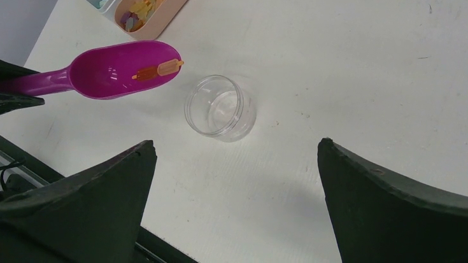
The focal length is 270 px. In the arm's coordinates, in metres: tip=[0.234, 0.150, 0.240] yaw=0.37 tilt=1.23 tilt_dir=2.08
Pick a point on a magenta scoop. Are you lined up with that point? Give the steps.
Magenta scoop: at (101, 71)
Going straight down, the gripper lands at: (298, 175)
Error right in the picture ≈ -0.189 m
Error up in the picture ≈ 0.111 m
Picture right, in the arm's axes = (cos(yaw), sin(yaw)) = (cos(0.37), sin(0.37)) = (0.932, 0.362)
Picture up, in the arm's axes = (-sin(yaw), cos(yaw)) = (-0.362, 0.932)
Move = error right × picture right + error up × picture up = -0.189 × (0.932, 0.362) + 0.111 × (-0.362, 0.932) = (-0.216, 0.035) m
Target = tip + move = (0.234, 0.150) + (-0.216, 0.035) = (0.018, 0.185) m
Length of the move = √((-0.216)² + 0.035²) = 0.219 m
Lined up (within 0.02 m)? 0.219 ≥ 0.02, so no
